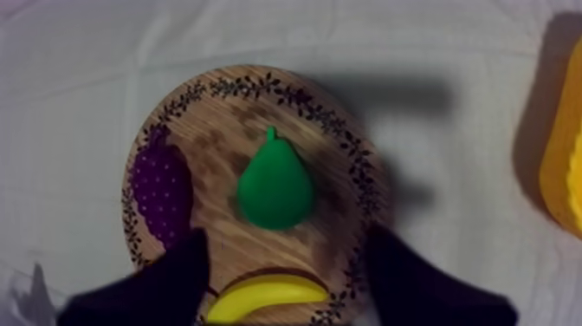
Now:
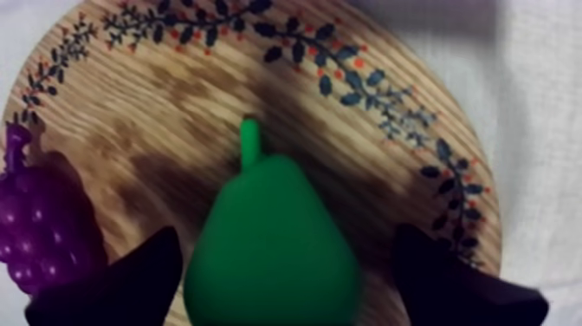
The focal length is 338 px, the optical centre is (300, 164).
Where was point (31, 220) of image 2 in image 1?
[162, 168]
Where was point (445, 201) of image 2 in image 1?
[353, 159]
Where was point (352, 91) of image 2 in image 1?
[310, 114]
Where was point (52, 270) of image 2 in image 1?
[167, 194]
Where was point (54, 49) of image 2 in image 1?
[182, 95]
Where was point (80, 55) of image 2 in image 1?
[196, 99]
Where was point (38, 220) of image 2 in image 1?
[165, 168]
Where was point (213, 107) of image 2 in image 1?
[257, 123]
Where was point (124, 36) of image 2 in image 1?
[219, 92]
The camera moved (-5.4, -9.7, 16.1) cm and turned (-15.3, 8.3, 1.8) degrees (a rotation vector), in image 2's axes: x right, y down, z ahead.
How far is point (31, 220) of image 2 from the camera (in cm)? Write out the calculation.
Same point in image 1: (162, 168)
Lens distortion: too large to triangulate
Depth by eye ~ 11.7 cm
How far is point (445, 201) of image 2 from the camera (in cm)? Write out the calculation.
Same point in image 1: (353, 159)
Lens distortion: too large to triangulate
Depth by eye ~ 12.3 cm
